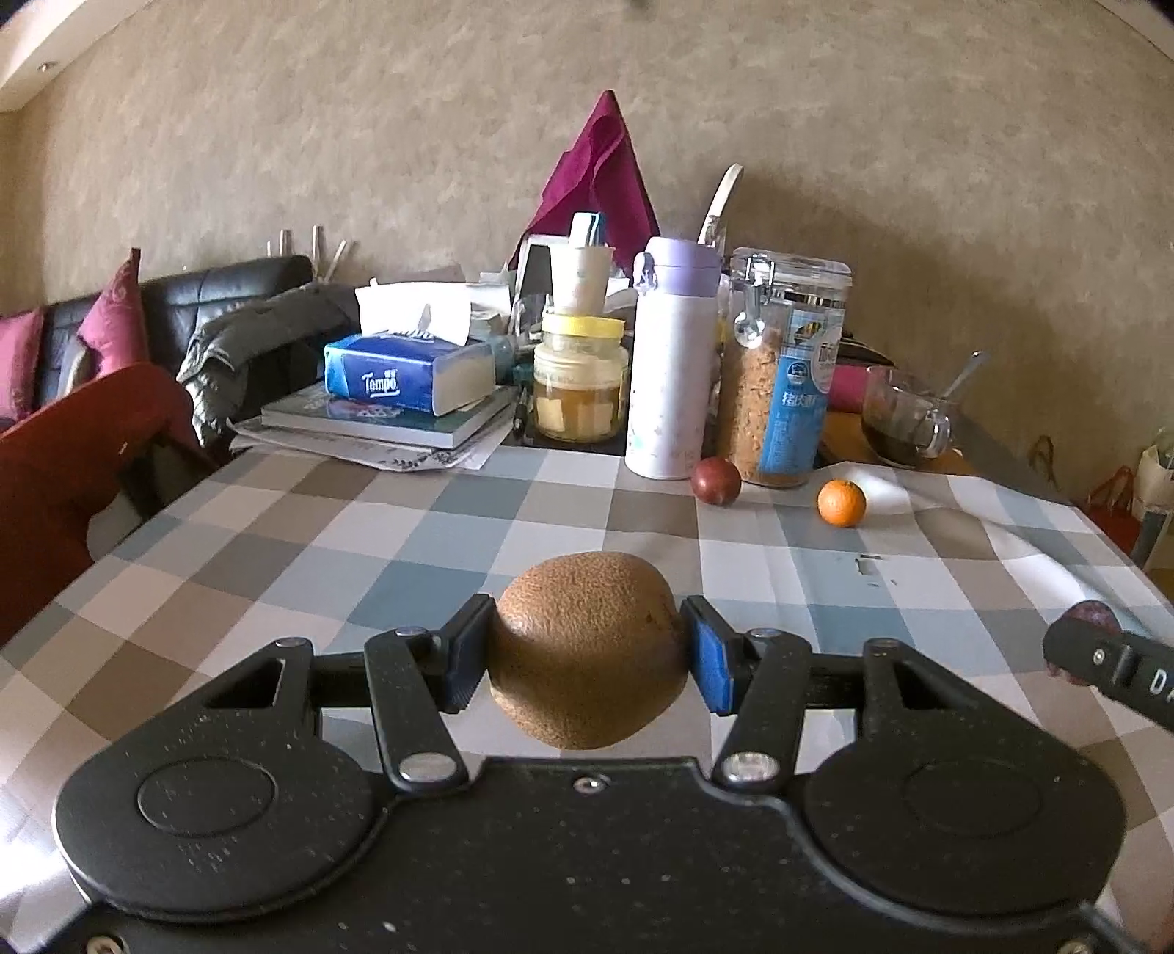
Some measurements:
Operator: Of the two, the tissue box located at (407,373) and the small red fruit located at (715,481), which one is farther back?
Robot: The more distant is the tissue box.
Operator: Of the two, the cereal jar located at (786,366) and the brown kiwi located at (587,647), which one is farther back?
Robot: The more distant is the cereal jar.
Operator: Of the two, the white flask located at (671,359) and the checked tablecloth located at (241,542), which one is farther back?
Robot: The more distant is the white flask.
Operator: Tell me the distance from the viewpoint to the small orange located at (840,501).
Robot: Depth: 37.9 cm.
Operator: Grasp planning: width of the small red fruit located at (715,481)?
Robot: I'd put it at 3.8 cm.
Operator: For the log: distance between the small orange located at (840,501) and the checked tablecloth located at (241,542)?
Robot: roughly 43.1 cm
